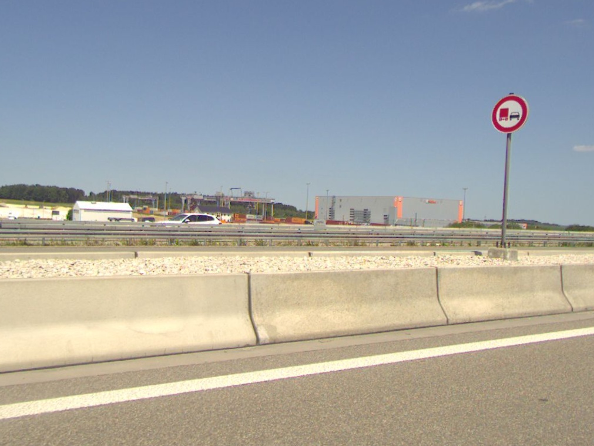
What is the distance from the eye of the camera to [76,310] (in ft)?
18.6

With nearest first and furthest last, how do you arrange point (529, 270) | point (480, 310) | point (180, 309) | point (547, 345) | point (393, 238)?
point (180, 309) → point (547, 345) → point (480, 310) → point (529, 270) → point (393, 238)

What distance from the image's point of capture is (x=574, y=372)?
253 inches

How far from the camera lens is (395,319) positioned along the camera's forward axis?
8536 millimetres

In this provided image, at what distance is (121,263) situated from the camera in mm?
7301

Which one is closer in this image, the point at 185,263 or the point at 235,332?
the point at 235,332

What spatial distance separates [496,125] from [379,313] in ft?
19.9

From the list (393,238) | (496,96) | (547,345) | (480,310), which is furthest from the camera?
(393,238)

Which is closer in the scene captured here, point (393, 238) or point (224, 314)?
point (224, 314)

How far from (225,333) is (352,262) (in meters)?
3.42

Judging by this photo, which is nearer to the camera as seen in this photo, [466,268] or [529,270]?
[466,268]

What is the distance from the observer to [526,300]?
10.7m

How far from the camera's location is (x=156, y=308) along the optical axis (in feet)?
20.8

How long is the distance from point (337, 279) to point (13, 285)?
4311 mm

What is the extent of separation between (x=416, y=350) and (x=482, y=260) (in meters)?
4.80

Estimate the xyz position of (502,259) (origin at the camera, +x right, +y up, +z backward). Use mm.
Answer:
(3532, -621, -10902)

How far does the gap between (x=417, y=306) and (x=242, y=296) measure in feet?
10.1

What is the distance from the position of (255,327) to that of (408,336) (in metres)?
2.06

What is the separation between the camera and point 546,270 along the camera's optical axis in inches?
451

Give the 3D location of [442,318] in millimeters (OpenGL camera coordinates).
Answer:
(2138, -1370, -9181)

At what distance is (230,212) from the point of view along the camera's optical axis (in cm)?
3401

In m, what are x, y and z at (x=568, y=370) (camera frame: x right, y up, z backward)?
(2.72, -1.45, -6.45)

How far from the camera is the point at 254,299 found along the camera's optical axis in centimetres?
721
